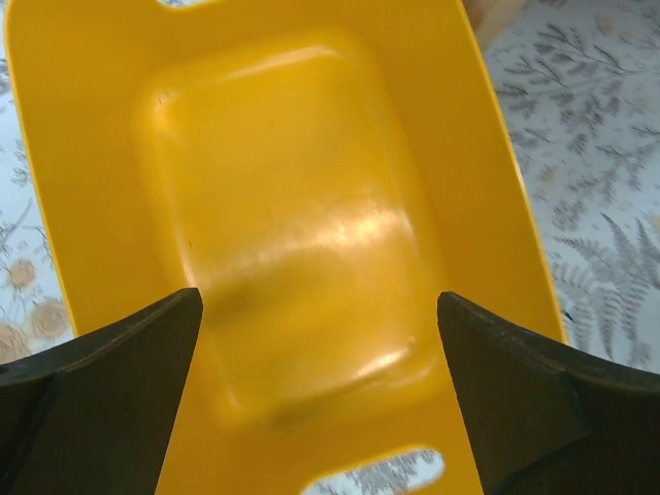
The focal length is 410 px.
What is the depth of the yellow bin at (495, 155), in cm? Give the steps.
Physical size ≈ 21.8 cm
Edges: (51, 247), (540, 247)
Size in the image = 540 - 51 = 489 px
Distance = focal length × physical size / size in the image = 410 × 21.8 / 489 = 18.3 cm
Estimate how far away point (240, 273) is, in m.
0.290
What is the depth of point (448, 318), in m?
0.138
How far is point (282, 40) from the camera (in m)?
0.288
